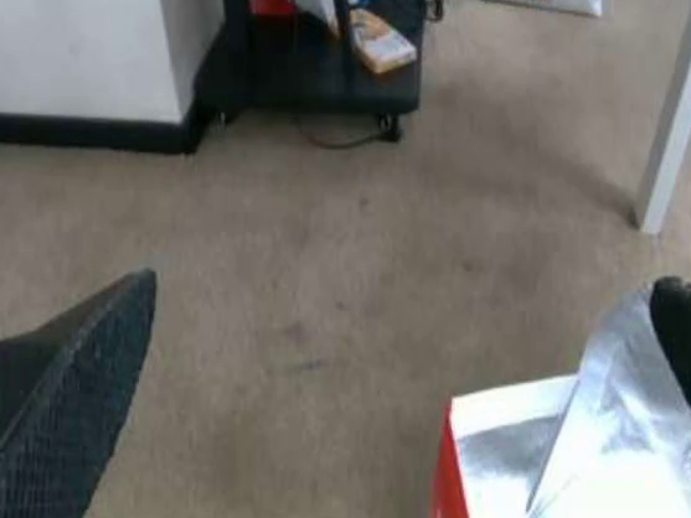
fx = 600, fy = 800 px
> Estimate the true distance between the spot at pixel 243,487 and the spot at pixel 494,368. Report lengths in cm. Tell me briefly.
It comes to 34.0 cm.
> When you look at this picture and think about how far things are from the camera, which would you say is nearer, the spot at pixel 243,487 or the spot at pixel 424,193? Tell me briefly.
The spot at pixel 243,487, it seems.
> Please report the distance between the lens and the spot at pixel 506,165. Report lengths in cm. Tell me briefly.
107.2 cm or so.
